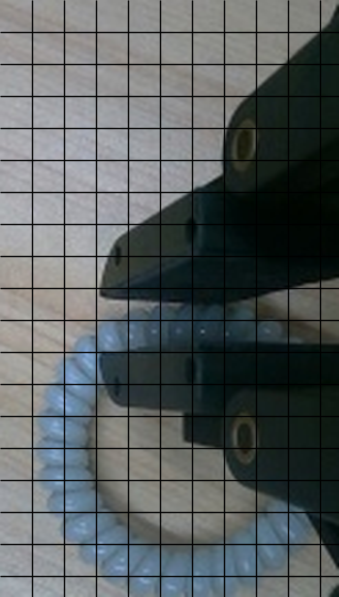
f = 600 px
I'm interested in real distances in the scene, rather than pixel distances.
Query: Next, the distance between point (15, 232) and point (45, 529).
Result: I'd say 0.057 meters.
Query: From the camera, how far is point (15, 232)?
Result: It's roughly 0.117 meters from the lens.
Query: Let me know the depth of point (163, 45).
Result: Roughly 0.123 meters.
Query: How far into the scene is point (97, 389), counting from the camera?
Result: Around 0.099 meters.
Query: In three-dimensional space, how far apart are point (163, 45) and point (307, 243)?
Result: Around 0.061 meters.
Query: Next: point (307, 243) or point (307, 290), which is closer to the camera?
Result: It's point (307, 243).
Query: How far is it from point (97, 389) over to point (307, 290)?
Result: About 0.041 meters, straight-line.
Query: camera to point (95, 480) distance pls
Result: That's 0.102 meters.
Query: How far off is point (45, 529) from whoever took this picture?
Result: Somewhere near 0.105 meters.
